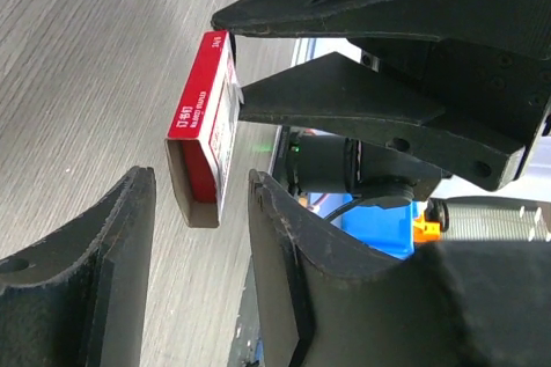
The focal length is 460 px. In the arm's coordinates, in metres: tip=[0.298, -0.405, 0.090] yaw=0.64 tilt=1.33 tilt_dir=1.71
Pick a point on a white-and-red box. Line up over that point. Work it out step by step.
White-and-red box: at (201, 131)
Where the gripper would land: (199, 177)
Gap right in the picture: about -0.010 m
Gap up in the picture: about 0.014 m
Picture right, in the arm's axes = (cos(yaw), sin(yaw)) = (cos(0.64), sin(0.64)) = (0.802, 0.597)
Picture up, in the arm's axes = (-sin(yaw), cos(yaw)) = (-0.597, 0.802)
Move = gap right * picture right + gap up * picture up = -0.010 * (0.802, 0.597) + 0.014 * (-0.597, 0.802) = (-0.016, 0.005) m
Goal = tip + move = (0.298, -0.405) + (-0.016, 0.005) = (0.282, -0.400) m
Distance to move = sqrt((-0.016)^2 + 0.005^2) = 0.017 m
Lined up before the move (within 0.02 m)? 0.017 < 0.02, so yes
